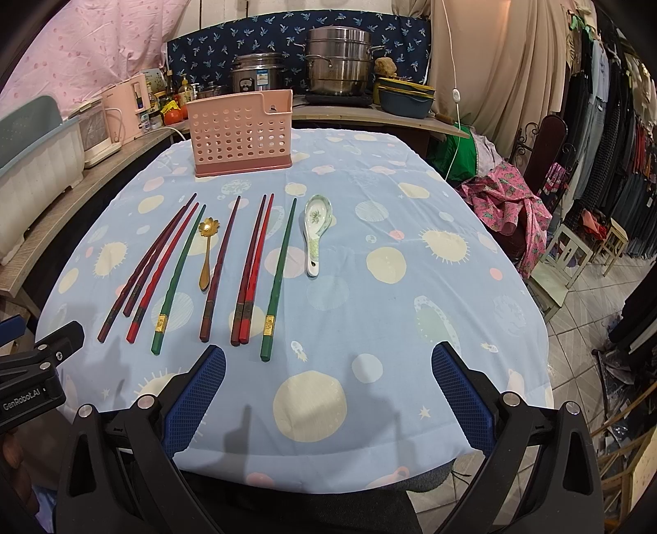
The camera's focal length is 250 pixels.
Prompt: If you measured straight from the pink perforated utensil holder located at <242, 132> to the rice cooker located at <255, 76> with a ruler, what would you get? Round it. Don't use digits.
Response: Thirty inches

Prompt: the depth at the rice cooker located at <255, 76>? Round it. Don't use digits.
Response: Thirty-two inches

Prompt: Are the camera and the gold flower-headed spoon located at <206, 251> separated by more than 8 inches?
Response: Yes

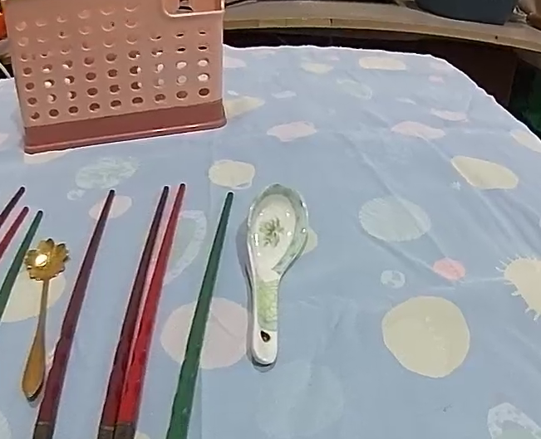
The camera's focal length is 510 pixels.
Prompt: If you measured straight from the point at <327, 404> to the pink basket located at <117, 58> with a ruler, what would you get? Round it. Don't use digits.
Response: Thirteen inches

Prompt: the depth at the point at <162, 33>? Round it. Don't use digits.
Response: Sixteen inches

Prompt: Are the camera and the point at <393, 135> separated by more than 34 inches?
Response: No

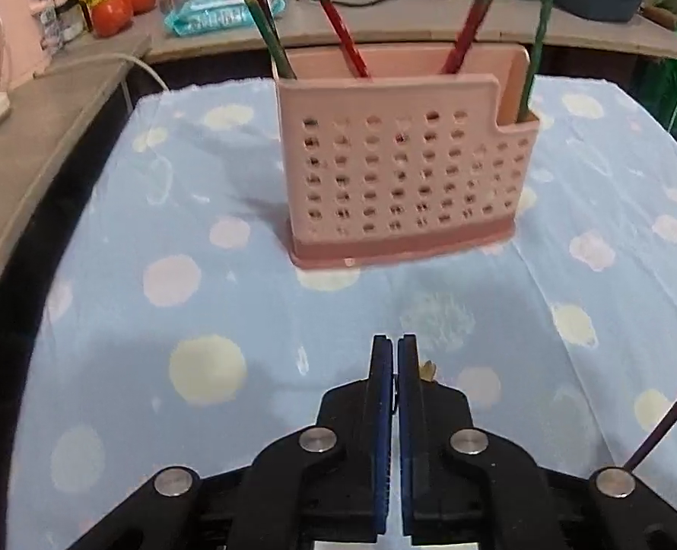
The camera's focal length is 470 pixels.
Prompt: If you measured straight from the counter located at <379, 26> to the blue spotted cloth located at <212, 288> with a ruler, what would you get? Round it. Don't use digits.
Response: Twenty-one inches

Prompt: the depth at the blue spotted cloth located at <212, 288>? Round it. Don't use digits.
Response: Fourteen inches

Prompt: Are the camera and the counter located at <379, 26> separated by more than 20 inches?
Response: Yes

